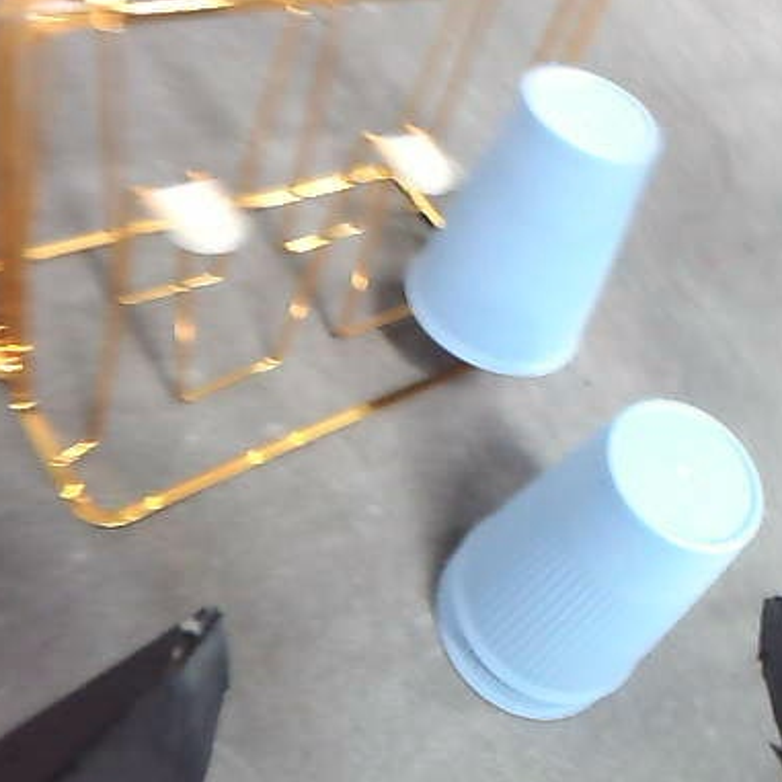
1. Estimate the cup near (565, 585)'s real width, not how big it looks in the image. Answer in millimeters. No need to be exact.
70
2. Quick one: depth of the cup near (565, 585) (millimeters)? No need to be exact.
311
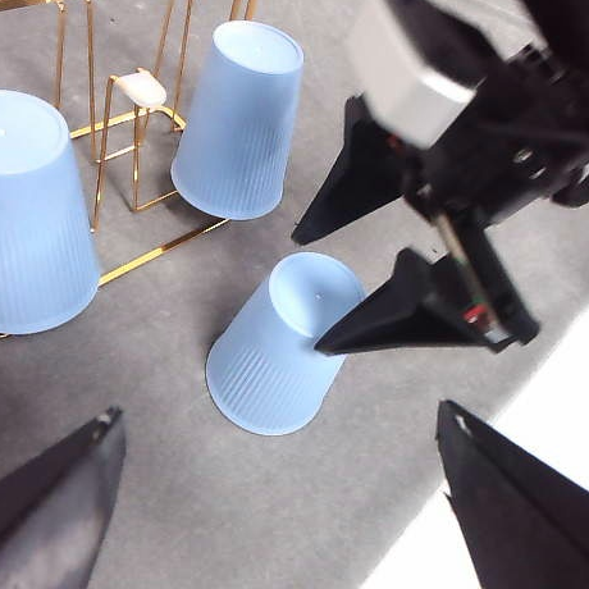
3. Quick one: depth of the cup near (228, 167) (millimeters)? No need to be exact.
376
